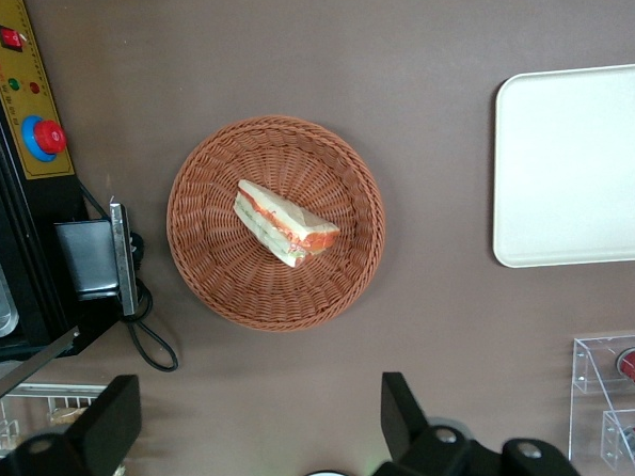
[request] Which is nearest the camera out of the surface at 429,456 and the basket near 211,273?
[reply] the surface at 429,456
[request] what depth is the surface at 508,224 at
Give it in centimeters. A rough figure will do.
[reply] 59 centimeters
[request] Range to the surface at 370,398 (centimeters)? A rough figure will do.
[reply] 67 centimeters
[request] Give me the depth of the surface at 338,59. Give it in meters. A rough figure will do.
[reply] 0.55 meters
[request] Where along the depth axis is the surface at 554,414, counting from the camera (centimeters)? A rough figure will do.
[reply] 66 centimeters
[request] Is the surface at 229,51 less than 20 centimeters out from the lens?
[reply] no
